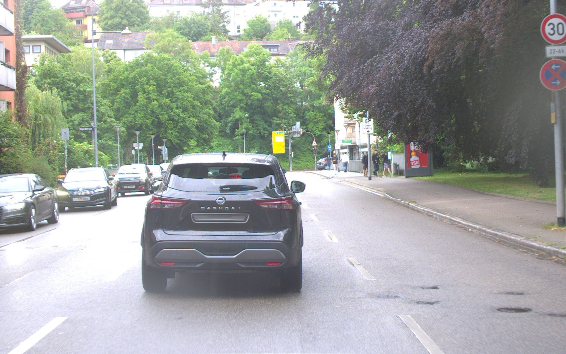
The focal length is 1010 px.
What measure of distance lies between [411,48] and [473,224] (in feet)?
43.9

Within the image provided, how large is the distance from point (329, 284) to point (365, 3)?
32923 millimetres

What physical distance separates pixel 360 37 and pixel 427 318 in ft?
98.9

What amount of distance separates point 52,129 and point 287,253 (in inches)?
2309

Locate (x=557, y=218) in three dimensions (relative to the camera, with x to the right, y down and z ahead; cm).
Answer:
(608, 98, 2224)

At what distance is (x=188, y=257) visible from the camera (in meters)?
10.5

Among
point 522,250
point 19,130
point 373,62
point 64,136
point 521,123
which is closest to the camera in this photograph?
point 522,250

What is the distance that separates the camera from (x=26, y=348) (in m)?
8.27

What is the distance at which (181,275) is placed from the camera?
10781 millimetres

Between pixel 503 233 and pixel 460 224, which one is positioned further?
pixel 460 224

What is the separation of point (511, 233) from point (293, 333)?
1157 centimetres

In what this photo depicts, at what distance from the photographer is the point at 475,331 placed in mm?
8870

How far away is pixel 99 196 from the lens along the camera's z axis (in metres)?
34.2

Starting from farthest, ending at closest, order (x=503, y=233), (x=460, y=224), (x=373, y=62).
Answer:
(x=373, y=62) → (x=460, y=224) → (x=503, y=233)

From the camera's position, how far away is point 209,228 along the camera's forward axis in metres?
10.6

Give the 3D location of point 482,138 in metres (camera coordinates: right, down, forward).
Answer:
(9.82, -1.69, 49.22)

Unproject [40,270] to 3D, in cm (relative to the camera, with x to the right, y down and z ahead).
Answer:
(-347, 139, 1456)

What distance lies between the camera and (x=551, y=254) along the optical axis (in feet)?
54.4

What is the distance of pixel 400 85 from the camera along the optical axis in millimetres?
35671

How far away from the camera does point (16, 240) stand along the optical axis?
70.7 ft

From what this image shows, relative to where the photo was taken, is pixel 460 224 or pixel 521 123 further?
pixel 521 123

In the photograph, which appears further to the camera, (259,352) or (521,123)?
(521,123)

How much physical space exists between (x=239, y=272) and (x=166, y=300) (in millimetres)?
950
